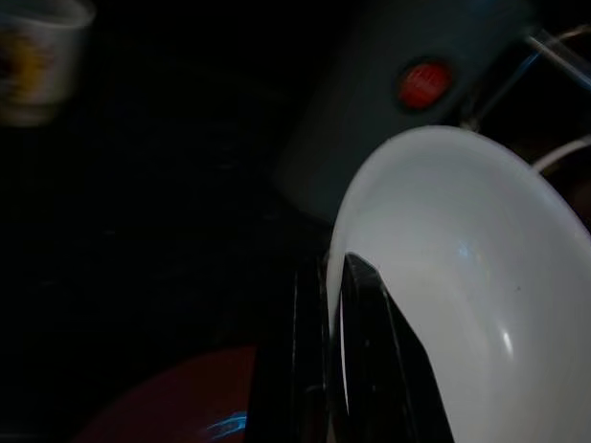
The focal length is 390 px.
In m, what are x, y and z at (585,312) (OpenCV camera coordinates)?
(0.118, 0.037, 0.155)

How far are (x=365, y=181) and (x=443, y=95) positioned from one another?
26.4 cm

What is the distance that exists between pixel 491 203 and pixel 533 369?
0.068 meters

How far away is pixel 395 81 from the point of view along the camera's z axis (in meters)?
0.322

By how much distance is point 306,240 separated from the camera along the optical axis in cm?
35.3

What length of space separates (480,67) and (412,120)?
0.069 meters

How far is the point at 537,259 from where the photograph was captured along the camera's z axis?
159mm

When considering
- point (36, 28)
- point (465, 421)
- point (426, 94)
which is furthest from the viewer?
point (426, 94)

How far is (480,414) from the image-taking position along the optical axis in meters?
0.141

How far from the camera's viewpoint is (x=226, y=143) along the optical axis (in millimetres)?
399

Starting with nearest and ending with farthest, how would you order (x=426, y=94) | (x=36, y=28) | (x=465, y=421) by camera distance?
(x=465, y=421) < (x=36, y=28) < (x=426, y=94)

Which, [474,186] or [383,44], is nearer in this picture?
[474,186]

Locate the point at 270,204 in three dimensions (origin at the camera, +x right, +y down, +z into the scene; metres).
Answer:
(-0.023, -0.017, 0.363)

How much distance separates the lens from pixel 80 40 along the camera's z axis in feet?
0.921

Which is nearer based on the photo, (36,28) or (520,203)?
(520,203)

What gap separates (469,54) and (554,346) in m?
0.246

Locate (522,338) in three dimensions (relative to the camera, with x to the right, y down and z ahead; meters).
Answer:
(0.092, 0.048, 0.156)

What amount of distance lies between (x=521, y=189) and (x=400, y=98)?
0.200 metres

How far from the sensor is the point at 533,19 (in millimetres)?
309

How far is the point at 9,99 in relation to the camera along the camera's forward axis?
273 mm

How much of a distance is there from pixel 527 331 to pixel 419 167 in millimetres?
84

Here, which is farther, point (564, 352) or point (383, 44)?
point (383, 44)

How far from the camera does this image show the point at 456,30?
0.292m
